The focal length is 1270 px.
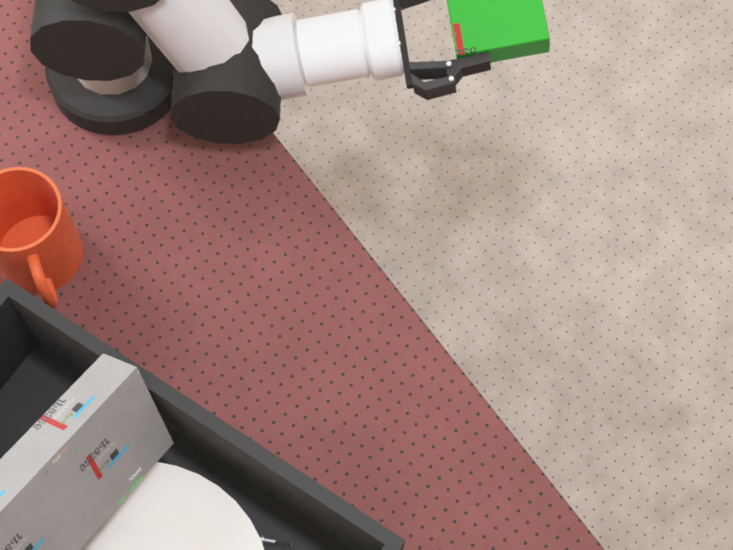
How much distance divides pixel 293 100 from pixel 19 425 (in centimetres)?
105.8

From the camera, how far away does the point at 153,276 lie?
1.206 m

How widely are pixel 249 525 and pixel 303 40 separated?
0.440 m

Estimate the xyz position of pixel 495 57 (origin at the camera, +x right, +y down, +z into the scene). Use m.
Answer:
(0.119, -0.201, 1.180)

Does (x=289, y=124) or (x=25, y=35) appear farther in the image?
(x=289, y=124)

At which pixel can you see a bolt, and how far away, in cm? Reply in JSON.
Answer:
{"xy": [275, 541], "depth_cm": 110.7}

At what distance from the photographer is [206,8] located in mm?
1108

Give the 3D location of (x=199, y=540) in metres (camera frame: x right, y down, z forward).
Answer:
(-0.138, 0.219, 1.049)

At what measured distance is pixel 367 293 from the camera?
47.39 inches

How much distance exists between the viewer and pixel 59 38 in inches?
43.98

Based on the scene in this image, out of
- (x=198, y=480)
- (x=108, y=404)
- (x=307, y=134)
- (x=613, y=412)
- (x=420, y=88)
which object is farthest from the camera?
(x=307, y=134)

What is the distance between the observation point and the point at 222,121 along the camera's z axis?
1190 mm

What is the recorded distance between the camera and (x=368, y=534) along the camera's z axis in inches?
39.43

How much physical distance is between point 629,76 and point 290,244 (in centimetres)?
108.3

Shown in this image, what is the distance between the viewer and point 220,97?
114.8 centimetres

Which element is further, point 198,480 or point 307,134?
point 307,134

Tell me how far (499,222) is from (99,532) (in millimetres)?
1101

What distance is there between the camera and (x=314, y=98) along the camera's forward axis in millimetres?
2099
